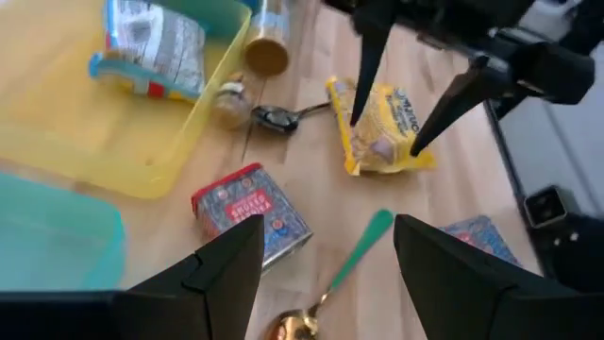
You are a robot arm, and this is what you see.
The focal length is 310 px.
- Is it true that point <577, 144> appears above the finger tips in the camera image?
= Yes
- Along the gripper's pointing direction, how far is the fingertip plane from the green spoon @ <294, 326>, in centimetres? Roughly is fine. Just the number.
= 9
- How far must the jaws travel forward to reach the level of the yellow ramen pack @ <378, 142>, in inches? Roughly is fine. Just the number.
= 9
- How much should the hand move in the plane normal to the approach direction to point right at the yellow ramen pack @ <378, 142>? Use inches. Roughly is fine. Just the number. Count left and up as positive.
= (-3, -1)
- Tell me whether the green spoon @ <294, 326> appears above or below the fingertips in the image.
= Below
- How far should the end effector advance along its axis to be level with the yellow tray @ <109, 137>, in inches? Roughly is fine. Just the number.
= 8
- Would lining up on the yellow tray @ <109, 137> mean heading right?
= No
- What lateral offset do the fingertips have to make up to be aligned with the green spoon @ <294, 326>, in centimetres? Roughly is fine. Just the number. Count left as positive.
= 2
